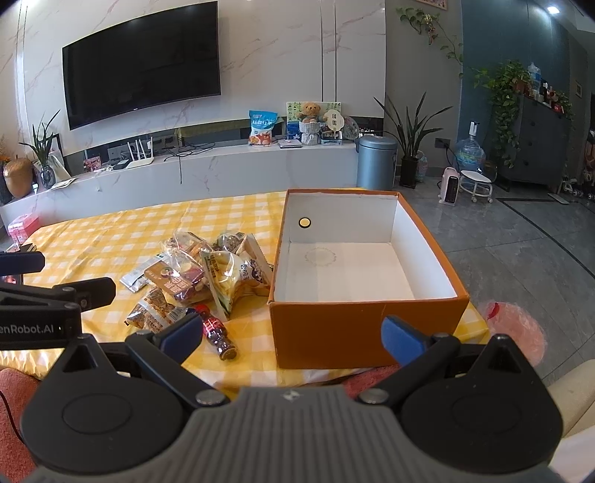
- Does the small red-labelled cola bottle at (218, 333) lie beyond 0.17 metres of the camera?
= Yep.
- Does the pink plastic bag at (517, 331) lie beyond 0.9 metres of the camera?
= Nope.
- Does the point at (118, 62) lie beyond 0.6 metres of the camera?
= Yep.
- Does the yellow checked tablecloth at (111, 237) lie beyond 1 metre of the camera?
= Nope.
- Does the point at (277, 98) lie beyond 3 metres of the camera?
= Nope.
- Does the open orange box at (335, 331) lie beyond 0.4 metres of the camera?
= Nope.
